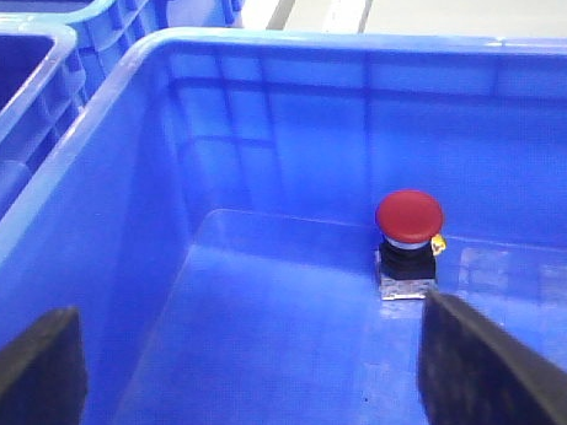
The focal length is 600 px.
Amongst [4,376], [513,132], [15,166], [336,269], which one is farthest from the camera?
[336,269]

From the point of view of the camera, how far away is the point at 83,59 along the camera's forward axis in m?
0.40

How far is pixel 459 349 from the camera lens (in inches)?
3.96

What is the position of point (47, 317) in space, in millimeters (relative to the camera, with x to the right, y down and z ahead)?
(-42, 19, 106)

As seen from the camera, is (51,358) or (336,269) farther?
(336,269)

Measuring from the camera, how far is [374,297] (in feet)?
1.32

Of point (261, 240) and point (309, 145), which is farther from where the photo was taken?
point (261, 240)

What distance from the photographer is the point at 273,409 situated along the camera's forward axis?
36.2 cm

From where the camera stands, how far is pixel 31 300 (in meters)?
0.28

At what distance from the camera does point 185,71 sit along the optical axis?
372mm

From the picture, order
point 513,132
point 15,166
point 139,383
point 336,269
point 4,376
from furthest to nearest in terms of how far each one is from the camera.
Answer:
point 336,269, point 139,383, point 513,132, point 15,166, point 4,376

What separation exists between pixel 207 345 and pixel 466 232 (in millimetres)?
189

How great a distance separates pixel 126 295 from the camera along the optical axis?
362 mm

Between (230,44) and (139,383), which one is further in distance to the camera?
(139,383)

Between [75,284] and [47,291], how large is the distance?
23 mm

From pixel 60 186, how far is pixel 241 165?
0.16 metres

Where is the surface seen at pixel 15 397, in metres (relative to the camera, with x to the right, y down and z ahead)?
(-0.038, 0.026, 0.086)

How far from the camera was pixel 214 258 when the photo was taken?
43.7cm

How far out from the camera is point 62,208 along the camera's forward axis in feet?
0.95

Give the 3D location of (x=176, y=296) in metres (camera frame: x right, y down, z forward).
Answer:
(-0.075, 0.059, 0.420)

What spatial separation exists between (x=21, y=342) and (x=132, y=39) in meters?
0.39

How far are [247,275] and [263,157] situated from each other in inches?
3.30

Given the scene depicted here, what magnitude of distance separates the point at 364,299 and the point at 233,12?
389mm
